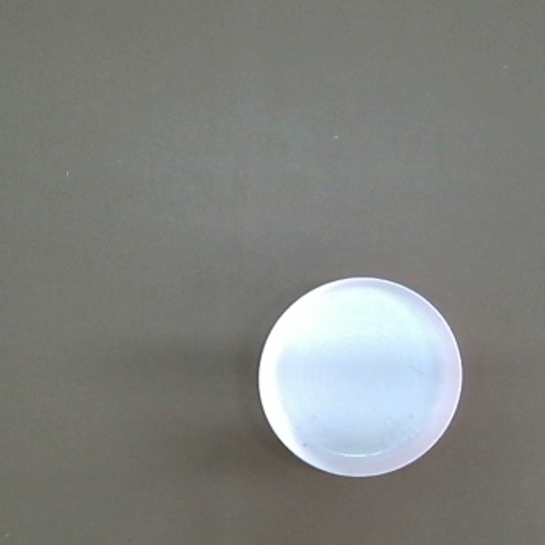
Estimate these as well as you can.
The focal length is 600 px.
width of the plate @ <361, 372>	0.187 m
